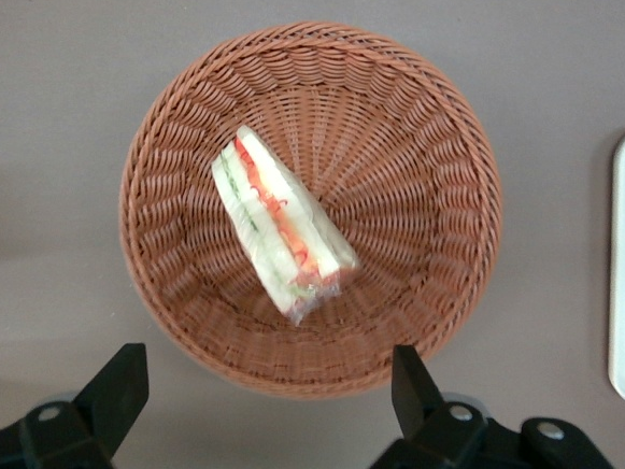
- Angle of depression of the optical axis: 77 deg
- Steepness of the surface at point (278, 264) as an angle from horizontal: 41 deg
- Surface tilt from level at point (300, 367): 54 deg
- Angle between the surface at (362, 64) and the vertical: 22 deg
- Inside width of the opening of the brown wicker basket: 27.4 centimeters
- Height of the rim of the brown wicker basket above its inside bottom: 4.5 centimeters
